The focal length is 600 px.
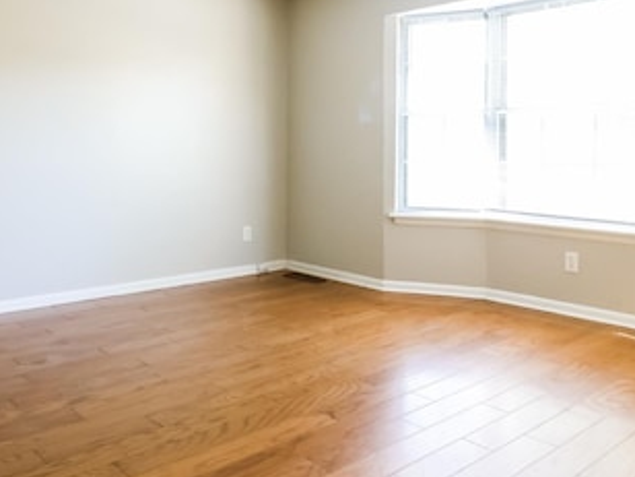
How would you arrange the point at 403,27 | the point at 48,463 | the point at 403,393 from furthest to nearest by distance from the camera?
1. the point at 403,27
2. the point at 403,393
3. the point at 48,463

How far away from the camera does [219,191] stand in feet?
16.5

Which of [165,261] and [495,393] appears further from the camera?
[165,261]

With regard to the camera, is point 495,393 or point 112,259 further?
point 112,259

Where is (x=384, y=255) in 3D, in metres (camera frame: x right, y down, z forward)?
(0.51, 0.11, 4.81)

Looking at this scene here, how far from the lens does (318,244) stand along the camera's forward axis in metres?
5.34

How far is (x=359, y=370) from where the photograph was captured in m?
3.12

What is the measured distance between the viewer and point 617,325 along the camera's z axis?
12.9ft

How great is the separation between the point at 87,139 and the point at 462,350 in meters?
2.85

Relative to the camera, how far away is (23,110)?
3829 mm

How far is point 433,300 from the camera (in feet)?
14.8

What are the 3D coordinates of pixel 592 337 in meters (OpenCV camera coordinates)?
(1.58, 0.55, 3.71)

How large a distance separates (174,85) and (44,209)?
1379mm

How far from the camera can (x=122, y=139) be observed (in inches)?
172

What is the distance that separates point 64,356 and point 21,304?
1.03 meters

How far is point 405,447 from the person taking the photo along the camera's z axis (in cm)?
238

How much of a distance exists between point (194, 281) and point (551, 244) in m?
2.68

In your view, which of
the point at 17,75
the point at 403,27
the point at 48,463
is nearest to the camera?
the point at 48,463

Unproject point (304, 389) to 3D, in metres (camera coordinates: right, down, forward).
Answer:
(-0.07, 0.68, 2.87)

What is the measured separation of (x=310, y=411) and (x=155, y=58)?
9.94 ft

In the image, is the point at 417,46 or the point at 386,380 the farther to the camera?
the point at 417,46

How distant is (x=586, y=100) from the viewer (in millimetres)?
4020

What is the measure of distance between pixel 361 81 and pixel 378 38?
0.36m
